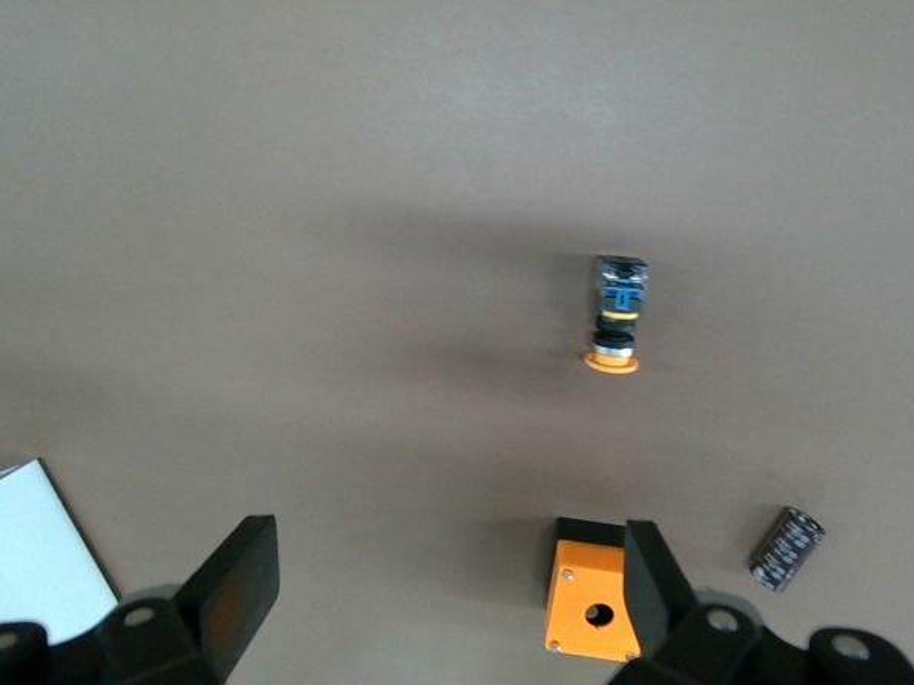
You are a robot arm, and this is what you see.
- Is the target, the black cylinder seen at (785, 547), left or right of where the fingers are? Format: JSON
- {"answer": "right"}
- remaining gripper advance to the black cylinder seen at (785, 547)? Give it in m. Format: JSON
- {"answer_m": 0.281}
